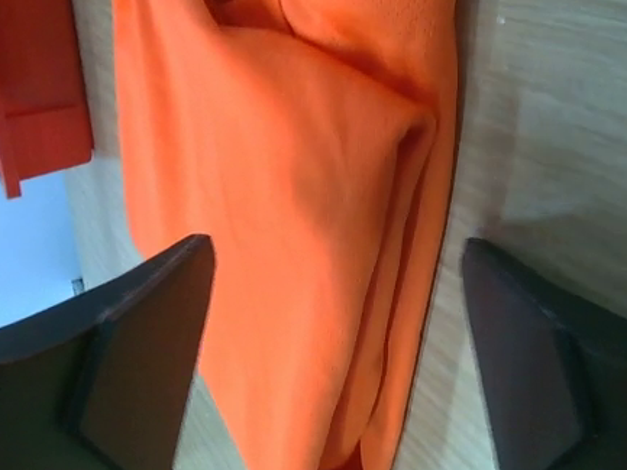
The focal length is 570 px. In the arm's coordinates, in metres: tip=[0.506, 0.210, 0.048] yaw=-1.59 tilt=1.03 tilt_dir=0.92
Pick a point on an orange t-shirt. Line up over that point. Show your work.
Orange t-shirt: at (287, 193)
Where the gripper would land: (340, 245)
Offset right in the image ≈ -0.022 m
Offset up in the image ≈ 0.009 m
Image right, in the arm's axes = (cos(yaw), sin(yaw)) = (cos(-1.59), sin(-1.59)) = (-0.019, -1.000)
Image up, in the arm's axes = (-sin(yaw), cos(yaw)) = (1.000, -0.019)
Move = offset right × image right + offset up × image up = -0.022 × (-0.019, -1.000) + 0.009 × (1.000, -0.019) = (0.009, 0.022) m
New position = tip + move = (0.506, 0.210) + (0.009, 0.022) = (0.515, 0.232) m
Length of the move = √(0.009² + 0.022²) = 0.024 m
Already lined up (within 0.02 m)? 0.024 ≥ 0.02, so no
